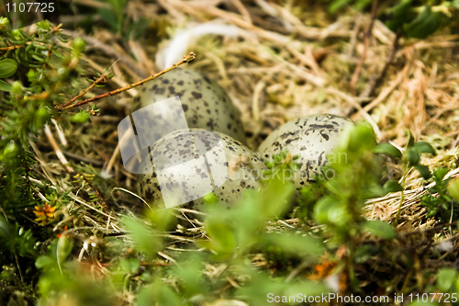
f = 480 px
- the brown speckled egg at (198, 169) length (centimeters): 5.4
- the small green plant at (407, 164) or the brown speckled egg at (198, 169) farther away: brown speckled egg
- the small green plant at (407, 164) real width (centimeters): 2.5
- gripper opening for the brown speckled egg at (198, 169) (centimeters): 3.5
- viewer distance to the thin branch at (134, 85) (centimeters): 18.9
